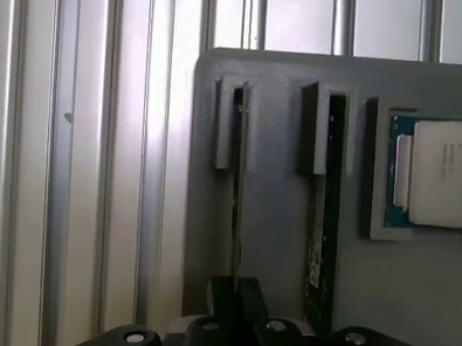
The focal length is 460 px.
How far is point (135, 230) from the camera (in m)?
0.199
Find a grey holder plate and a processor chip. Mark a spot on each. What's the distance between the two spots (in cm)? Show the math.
Grey holder plate: pixel (281, 239), depth ≈ 19.3 cm
Processor chip: pixel (453, 173), depth ≈ 18.2 cm
Difference across the image ≈ 7.3 cm
Depth difference = 19.3 - 18.2 = 1.1 cm
Distance = √(difference across the image² + depth difference²) = √(7.3² + 1.1²) = 7.4 cm
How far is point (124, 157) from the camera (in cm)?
19.9
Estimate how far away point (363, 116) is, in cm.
19.3
